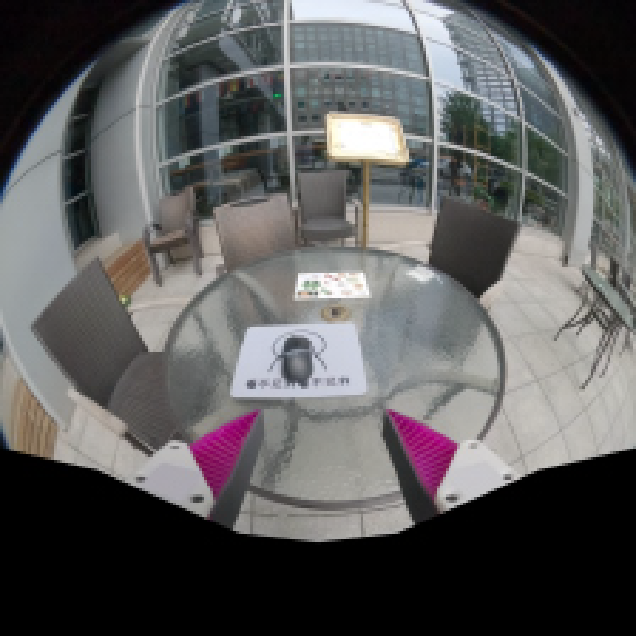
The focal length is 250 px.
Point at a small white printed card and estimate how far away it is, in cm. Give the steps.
Position in the image: (273, 362)
Opposite edges: (239, 362), (362, 362)
Apparent size = 362 − 239 = 123 px
Real size ≈ 26.3 cm
Depth = focal length × real size ÷ apparent size = 250 × 26.3 ÷ 123 = 53.5 cm
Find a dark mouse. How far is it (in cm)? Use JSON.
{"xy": [296, 353], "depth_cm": 48.4}
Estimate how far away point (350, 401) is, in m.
0.44
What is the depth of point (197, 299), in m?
0.74
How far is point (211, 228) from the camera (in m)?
2.92
